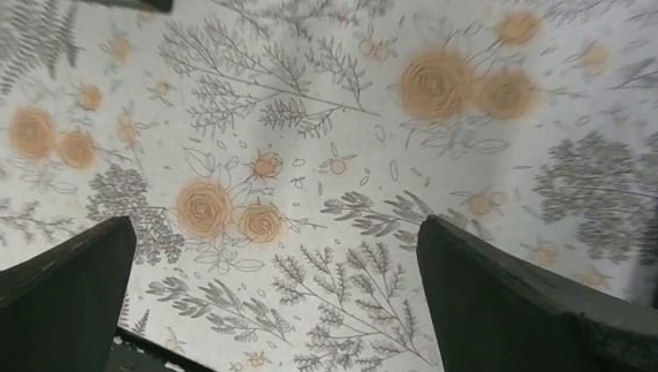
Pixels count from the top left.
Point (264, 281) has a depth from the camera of 34.1 cm.
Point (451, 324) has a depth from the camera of 12.6 cm.
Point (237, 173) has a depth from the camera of 33.3 cm.
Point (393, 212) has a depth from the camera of 32.3 cm.
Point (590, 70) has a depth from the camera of 29.8 cm.
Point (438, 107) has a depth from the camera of 31.1 cm.
